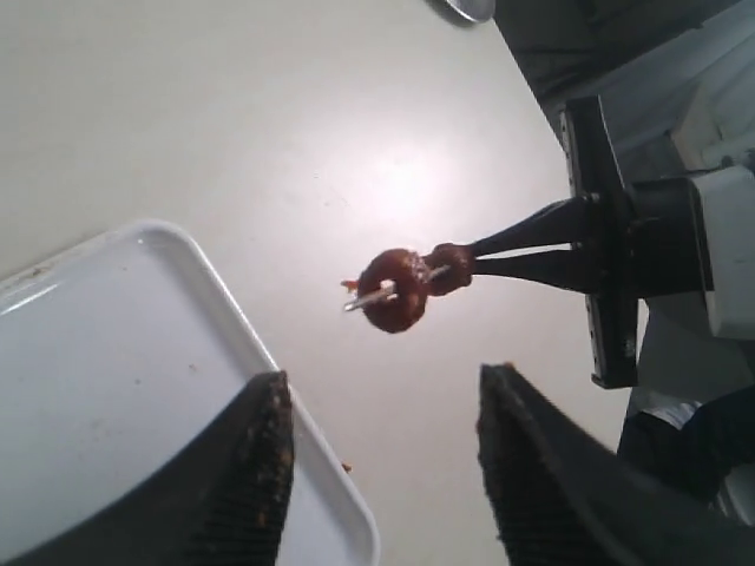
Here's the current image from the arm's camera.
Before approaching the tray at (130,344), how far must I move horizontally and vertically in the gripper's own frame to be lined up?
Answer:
Left 5.1 in, down 3.1 in.
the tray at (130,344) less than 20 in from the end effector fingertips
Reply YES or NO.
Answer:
YES.
